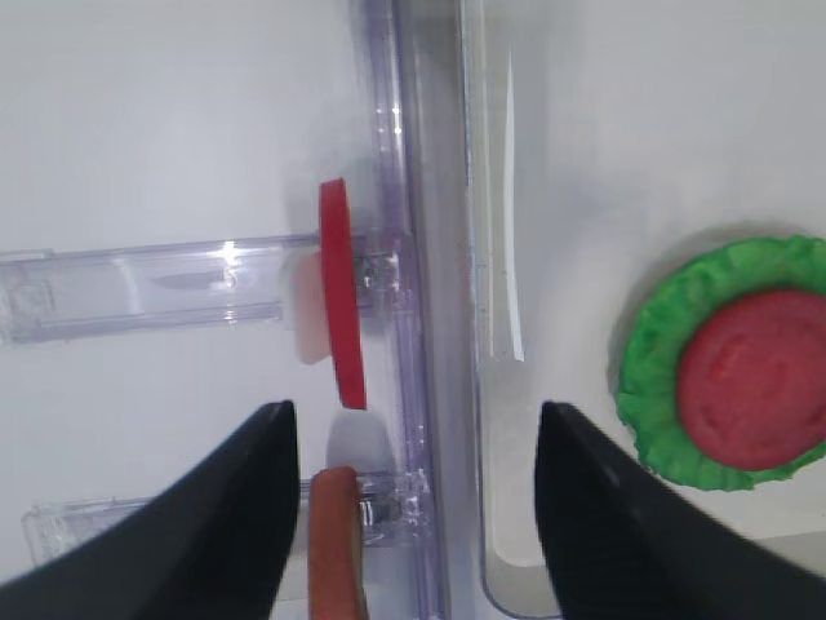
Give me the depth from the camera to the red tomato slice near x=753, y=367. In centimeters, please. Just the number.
26.3
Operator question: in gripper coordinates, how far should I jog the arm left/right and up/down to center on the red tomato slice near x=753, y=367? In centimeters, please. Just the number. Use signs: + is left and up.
(-14.0, -5.9)
